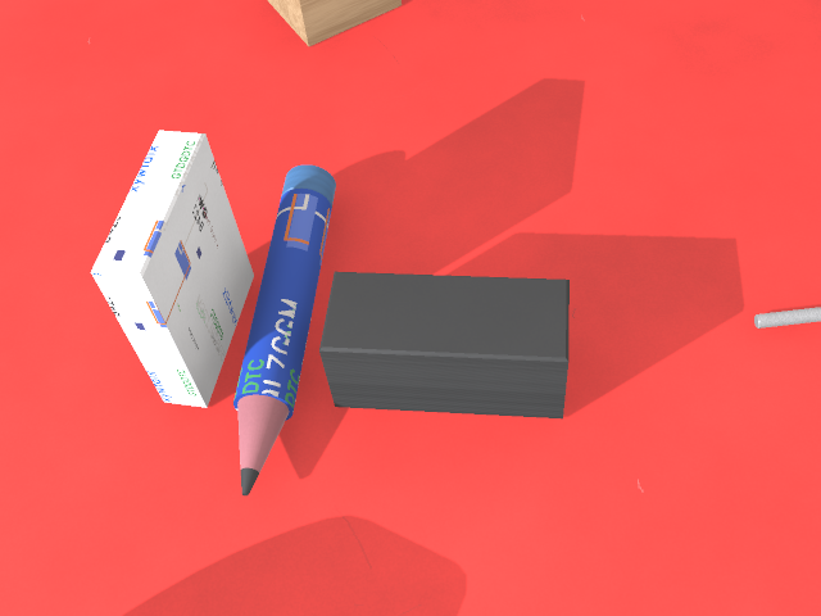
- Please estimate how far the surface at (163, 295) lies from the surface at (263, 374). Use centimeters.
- Around 4.2 centimeters.
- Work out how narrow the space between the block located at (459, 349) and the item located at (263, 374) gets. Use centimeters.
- Around 1.1 centimeters.
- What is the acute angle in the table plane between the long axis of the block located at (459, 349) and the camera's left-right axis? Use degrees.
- Around 6°.
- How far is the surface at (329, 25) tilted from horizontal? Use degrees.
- Around 90°.
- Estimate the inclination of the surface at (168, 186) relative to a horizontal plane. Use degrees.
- Around 0°.
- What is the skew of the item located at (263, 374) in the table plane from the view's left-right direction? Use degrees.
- Around 85°.
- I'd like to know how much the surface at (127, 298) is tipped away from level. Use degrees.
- Around 90°.
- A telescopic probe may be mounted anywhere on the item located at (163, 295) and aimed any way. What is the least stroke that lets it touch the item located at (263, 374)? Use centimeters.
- Around 0.7 centimeters.
